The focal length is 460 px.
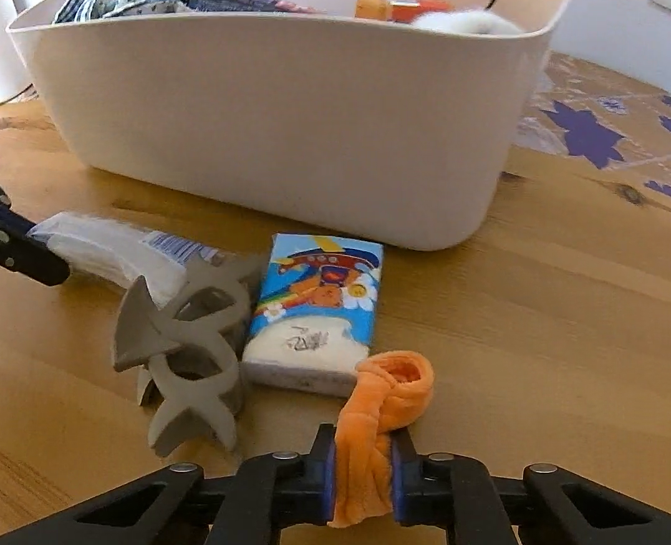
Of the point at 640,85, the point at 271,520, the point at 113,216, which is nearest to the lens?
the point at 271,520

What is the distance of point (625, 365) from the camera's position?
17.7cm

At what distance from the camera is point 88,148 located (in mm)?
250

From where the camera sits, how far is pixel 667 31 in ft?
1.019

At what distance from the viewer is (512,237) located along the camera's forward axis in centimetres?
22.5

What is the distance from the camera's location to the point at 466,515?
6.6 centimetres

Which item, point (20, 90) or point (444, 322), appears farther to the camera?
point (20, 90)

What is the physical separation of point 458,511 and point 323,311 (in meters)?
0.114

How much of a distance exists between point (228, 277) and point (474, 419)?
0.113 meters

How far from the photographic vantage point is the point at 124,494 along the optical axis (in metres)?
0.073

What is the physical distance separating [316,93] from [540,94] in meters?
0.246

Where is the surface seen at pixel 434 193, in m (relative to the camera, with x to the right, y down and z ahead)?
(0.039, -0.032, 0.179)

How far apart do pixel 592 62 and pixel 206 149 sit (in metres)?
0.381

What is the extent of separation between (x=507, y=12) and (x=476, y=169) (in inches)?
6.51

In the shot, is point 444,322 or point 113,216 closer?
point 444,322

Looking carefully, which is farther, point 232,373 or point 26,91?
point 26,91

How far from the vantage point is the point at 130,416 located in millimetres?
172

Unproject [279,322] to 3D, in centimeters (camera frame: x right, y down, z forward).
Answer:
(-2.1, 1.9, 17.6)

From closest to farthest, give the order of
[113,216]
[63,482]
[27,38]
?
[63,482]
[27,38]
[113,216]

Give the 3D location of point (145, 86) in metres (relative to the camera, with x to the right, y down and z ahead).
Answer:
(-0.083, -0.083, 0.180)

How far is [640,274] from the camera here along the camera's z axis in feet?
0.686

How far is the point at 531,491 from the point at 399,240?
0.144 metres

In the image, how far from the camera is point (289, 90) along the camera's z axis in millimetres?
158
